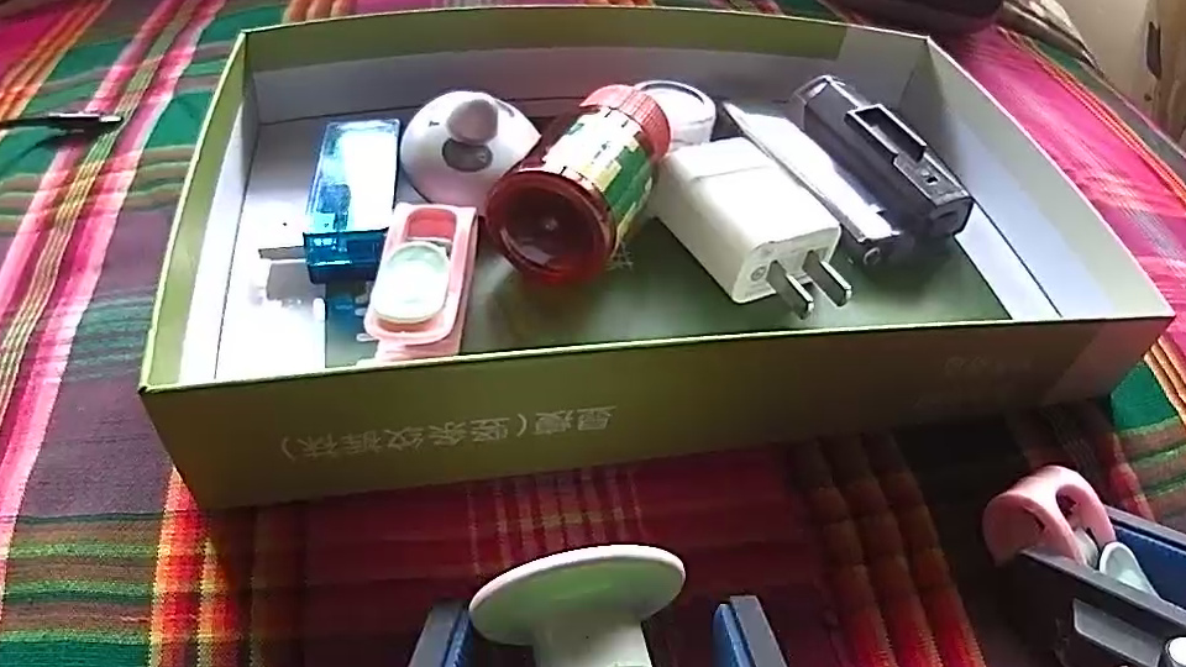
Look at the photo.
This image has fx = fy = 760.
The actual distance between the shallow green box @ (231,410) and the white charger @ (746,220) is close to 12.3cm.
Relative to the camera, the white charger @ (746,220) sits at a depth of 17.6cm.
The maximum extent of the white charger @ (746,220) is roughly 5.3cm.
